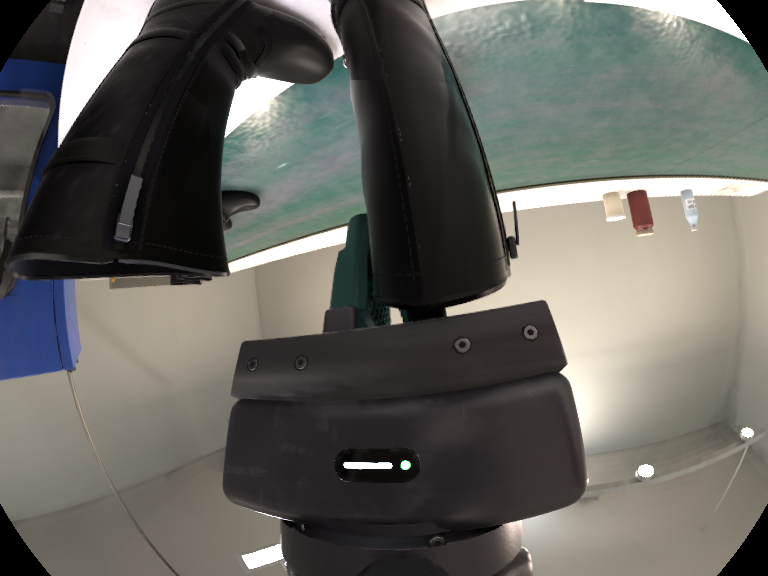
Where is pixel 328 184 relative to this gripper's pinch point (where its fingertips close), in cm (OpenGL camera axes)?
(-14.2, 23.6, -49.4)

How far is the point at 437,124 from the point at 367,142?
2.4 centimetres

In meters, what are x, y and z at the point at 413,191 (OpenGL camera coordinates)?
(0.008, 0.026, -0.069)

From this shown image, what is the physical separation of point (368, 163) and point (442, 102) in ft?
0.113

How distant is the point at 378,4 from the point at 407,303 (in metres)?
0.129

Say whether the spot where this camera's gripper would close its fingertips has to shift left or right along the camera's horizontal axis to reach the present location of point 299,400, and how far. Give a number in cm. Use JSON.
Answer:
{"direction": "left", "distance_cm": 2.5}

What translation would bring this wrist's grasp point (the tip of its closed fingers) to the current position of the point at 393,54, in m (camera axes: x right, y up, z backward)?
(0.001, 0.061, 0.059)

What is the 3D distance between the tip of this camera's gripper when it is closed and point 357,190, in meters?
0.620

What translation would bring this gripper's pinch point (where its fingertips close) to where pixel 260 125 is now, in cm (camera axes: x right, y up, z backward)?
(-19.6, 23.0, -20.0)

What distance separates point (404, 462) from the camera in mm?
47

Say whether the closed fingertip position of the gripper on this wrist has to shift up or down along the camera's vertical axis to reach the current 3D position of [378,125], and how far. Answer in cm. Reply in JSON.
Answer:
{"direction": "up", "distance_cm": 2.8}

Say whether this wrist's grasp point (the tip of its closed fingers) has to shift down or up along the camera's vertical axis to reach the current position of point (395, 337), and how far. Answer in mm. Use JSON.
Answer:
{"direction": "down", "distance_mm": 37}

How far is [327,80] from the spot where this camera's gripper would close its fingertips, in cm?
28.8

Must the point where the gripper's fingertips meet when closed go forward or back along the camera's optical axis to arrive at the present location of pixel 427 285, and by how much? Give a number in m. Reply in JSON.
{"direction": "back", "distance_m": 0.063}

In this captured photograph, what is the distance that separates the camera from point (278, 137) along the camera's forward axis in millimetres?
376

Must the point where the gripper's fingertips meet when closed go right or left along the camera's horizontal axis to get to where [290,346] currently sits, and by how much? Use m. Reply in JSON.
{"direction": "left", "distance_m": 0.030}

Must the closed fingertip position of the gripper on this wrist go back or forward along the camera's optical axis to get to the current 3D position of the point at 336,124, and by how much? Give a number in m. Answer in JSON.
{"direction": "forward", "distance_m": 0.243}

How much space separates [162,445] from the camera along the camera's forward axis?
5.740 feet

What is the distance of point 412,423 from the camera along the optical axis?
0.172ft

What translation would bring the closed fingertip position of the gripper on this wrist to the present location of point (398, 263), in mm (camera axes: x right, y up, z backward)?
(1, -17, 57)
